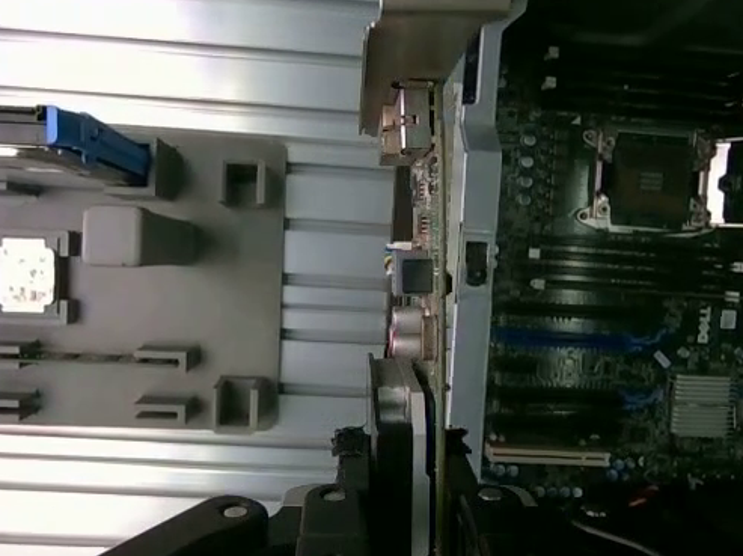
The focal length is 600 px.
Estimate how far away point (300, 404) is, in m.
0.428
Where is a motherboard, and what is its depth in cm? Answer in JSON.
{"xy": [668, 193], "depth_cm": 41.7}
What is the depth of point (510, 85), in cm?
40.8
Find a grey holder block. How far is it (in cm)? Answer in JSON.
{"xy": [243, 400], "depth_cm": 40.0}
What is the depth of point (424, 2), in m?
0.107
